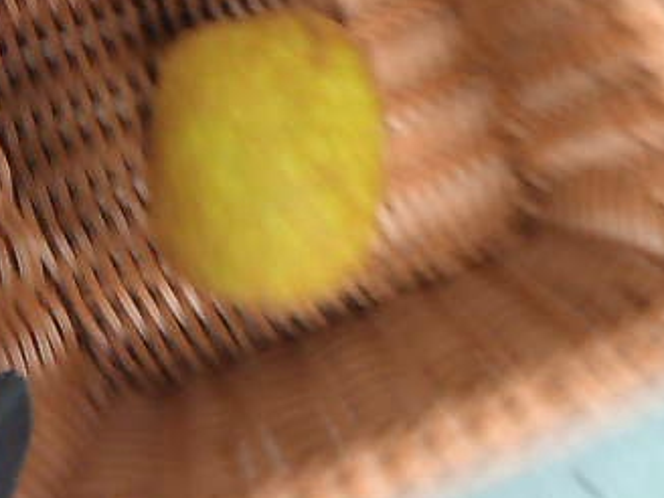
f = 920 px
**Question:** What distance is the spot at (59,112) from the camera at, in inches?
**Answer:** 9.9 in

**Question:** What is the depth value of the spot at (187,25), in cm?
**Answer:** 25.5 cm

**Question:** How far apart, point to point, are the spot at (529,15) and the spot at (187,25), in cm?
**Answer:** 9.4 cm

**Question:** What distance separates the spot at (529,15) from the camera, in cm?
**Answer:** 23.1 cm

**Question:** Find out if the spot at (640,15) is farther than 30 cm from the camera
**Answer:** no

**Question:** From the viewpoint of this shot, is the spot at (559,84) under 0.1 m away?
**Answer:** no

